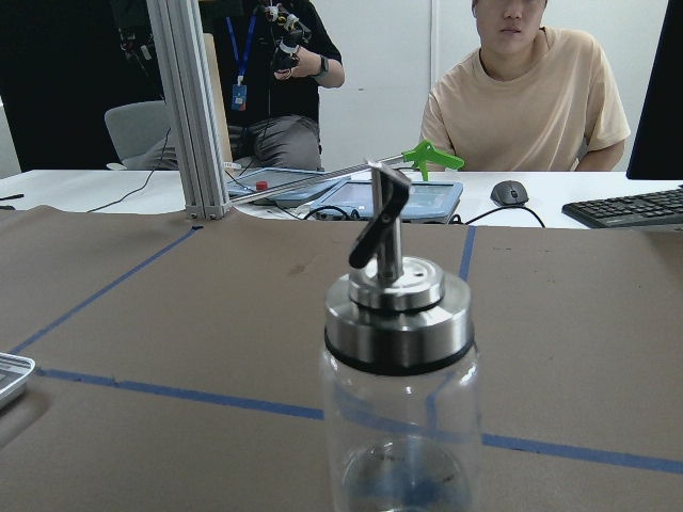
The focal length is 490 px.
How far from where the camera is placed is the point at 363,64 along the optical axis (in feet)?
8.015

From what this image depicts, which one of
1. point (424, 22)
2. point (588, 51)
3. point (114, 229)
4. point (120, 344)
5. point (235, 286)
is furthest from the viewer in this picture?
point (424, 22)

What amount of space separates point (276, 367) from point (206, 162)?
16.52 inches

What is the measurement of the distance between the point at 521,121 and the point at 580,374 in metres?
1.012

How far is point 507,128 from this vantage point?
4.148 feet

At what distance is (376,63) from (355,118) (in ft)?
0.937

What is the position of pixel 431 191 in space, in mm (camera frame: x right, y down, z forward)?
(196, -139, 1090)

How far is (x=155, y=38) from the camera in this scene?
2.216 feet

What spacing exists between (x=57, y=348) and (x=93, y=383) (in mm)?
85

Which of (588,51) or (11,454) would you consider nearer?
(11,454)

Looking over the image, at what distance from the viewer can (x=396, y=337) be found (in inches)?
5.91

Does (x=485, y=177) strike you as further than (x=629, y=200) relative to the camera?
Yes

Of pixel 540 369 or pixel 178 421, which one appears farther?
pixel 540 369

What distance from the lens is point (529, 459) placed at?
0.307m

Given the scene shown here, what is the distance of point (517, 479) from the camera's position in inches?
11.57

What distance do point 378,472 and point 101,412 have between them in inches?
11.29

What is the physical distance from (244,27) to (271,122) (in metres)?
0.357

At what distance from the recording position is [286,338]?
453 millimetres

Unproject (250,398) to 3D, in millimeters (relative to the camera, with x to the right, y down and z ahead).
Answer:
(-71, 111, 378)

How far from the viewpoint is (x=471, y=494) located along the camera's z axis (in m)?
0.178

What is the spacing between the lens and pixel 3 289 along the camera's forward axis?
23.31 inches

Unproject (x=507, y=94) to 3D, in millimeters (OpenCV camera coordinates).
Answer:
(416, -405, 1248)

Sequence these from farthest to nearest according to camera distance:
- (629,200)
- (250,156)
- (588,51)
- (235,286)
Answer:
(250,156), (588,51), (629,200), (235,286)
